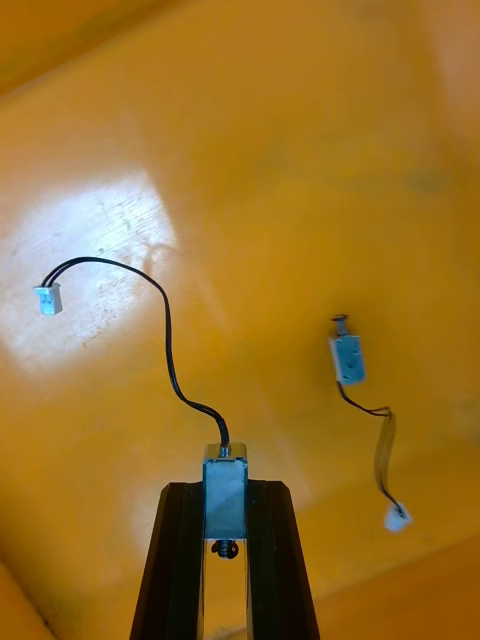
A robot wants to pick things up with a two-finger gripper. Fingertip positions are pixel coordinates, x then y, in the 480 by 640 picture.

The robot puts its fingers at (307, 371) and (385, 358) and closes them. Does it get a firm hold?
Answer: Yes

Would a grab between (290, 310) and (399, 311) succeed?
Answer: No

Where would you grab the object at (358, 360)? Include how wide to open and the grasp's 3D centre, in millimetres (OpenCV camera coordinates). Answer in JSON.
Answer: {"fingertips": [[307, 364], [383, 348]], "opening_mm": 34, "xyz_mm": [50, 20, 172]}

